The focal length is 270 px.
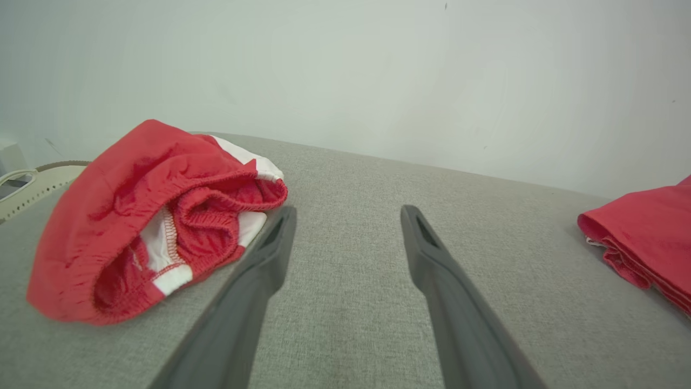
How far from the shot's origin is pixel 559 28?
1.496 ft

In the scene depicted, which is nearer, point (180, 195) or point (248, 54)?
point (180, 195)

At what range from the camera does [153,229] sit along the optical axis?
170 millimetres

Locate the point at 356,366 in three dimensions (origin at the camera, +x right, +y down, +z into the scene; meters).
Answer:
(0.007, 0.100, 0.145)

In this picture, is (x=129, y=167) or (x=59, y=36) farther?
(x=59, y=36)

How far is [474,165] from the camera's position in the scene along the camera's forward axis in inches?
23.31

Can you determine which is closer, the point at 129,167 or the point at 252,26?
the point at 129,167

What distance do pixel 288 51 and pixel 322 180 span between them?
1.052 ft

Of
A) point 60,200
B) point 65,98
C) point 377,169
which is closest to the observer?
point 60,200

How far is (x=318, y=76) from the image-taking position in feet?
1.67

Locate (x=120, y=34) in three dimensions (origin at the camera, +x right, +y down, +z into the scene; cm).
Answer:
(-42.4, -29.4, 47.6)

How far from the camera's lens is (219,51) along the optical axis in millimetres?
491

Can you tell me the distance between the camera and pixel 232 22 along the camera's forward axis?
46.9cm

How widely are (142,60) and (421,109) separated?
56.4 cm

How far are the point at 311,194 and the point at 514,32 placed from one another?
49.2 centimetres

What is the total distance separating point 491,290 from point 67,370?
10.57 inches

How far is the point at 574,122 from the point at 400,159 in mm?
377

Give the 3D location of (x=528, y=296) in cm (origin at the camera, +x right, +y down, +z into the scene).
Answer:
(14.6, 8.5, 20.1)

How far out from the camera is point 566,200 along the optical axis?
1.265 ft

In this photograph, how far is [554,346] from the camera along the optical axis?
169 millimetres

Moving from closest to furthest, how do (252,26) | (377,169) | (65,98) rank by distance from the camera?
1. (377,169)
2. (252,26)
3. (65,98)

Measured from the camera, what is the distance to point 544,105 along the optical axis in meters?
0.52

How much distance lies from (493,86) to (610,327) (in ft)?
1.49
